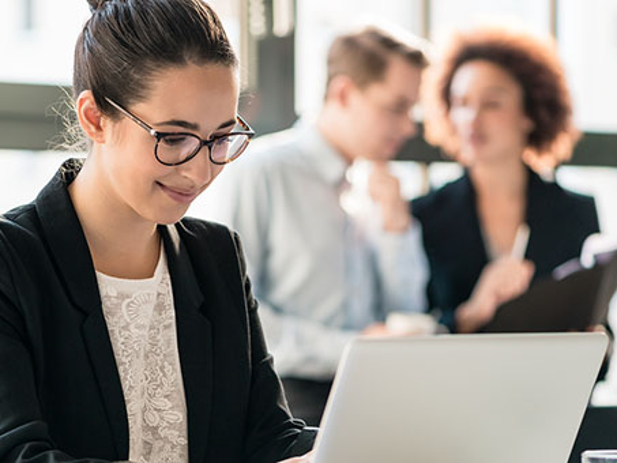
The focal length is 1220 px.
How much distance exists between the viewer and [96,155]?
68.0 inches

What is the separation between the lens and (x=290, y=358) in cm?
283

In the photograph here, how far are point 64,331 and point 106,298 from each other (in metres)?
0.13

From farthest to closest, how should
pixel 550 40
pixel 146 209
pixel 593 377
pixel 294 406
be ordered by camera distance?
1. pixel 550 40
2. pixel 294 406
3. pixel 146 209
4. pixel 593 377

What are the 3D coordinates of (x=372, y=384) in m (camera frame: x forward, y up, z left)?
(1.25, -0.16, -0.07)

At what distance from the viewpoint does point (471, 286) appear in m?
3.28

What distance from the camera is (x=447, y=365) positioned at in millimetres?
1268

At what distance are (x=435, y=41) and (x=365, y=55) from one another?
21.8 inches

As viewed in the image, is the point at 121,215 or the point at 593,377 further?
the point at 121,215

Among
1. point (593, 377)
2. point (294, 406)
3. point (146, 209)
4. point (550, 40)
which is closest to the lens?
point (593, 377)

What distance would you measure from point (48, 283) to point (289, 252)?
137cm

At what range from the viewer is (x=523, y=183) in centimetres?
340

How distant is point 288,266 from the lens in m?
2.94

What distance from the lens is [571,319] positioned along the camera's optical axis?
2.72m

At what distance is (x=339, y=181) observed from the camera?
306cm

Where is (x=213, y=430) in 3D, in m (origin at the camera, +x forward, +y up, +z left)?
(1.73, -0.28, 0.14)

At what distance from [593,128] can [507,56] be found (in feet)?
1.77

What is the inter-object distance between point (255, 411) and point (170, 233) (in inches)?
11.5

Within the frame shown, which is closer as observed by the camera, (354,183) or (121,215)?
(121,215)

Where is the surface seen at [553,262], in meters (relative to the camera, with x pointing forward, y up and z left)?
(3.33, -0.08, -0.67)

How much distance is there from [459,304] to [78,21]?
4.07ft

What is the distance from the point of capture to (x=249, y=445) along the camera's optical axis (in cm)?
177

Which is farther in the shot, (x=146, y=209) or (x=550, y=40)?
(x=550, y=40)
